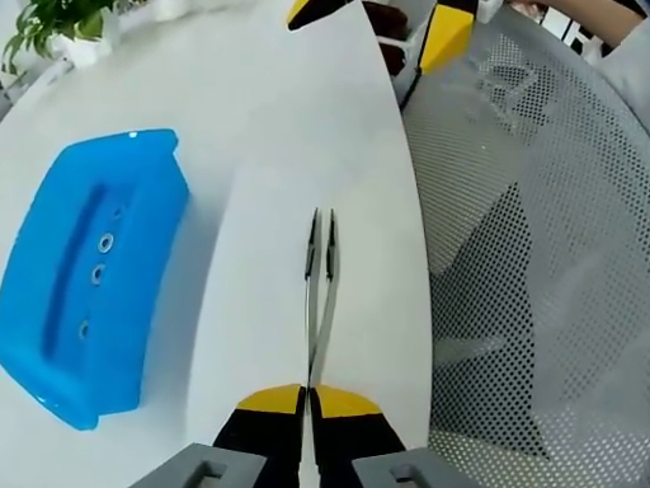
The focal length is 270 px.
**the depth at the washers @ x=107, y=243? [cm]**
I'd say 14.8 cm.

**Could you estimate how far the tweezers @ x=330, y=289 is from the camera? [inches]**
Somewhere near 6.0 in.

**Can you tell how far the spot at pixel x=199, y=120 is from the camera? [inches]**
Its depth is about 8.4 in.

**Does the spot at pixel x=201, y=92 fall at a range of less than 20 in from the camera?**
Yes.

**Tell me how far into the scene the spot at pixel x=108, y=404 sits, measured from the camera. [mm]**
80 mm or so.

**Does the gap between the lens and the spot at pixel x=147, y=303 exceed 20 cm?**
No.

